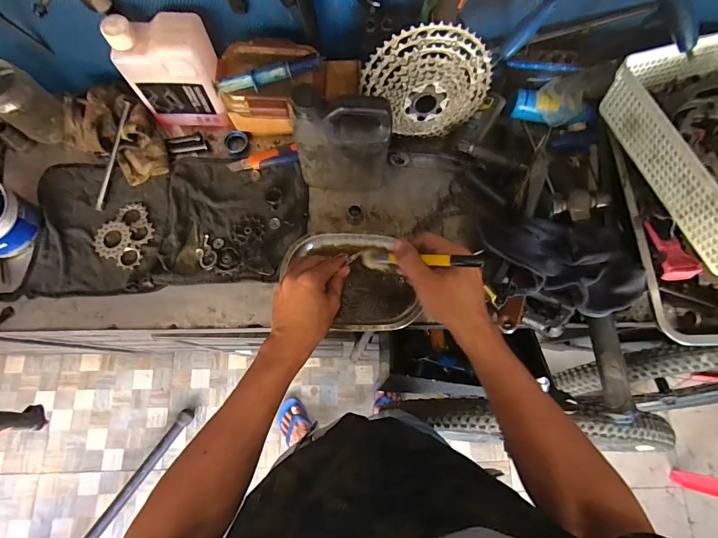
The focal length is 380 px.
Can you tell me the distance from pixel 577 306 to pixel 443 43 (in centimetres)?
40.9

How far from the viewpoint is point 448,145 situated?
2.123 ft

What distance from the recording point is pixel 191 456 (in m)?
0.366

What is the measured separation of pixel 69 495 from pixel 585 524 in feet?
5.007

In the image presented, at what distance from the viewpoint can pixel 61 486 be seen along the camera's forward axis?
1220 mm

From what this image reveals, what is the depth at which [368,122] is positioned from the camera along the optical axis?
481mm

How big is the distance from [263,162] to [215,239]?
15.0cm

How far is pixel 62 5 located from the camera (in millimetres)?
531

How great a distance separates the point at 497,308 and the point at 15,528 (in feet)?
5.214

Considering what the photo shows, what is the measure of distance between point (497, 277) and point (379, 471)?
1.145 feet

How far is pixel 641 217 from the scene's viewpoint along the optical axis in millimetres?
553

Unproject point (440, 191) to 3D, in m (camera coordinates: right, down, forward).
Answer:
(0.138, -0.133, 0.640)

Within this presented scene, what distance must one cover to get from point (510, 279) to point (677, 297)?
0.748 feet

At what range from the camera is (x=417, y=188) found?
65.7cm

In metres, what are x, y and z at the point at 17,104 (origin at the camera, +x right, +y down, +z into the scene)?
(-0.488, -0.236, 0.537)

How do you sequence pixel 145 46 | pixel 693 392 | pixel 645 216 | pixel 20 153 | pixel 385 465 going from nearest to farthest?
pixel 385 465, pixel 145 46, pixel 645 216, pixel 20 153, pixel 693 392

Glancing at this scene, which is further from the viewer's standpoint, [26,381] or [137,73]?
[26,381]

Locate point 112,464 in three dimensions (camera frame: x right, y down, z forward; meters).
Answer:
(-0.820, 0.649, 1.250)

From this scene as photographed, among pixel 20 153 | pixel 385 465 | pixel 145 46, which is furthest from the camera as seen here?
pixel 20 153

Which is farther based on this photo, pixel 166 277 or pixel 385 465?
pixel 166 277

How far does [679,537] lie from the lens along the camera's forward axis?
126.9 cm

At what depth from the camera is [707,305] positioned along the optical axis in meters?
0.523

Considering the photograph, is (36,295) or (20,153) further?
(20,153)
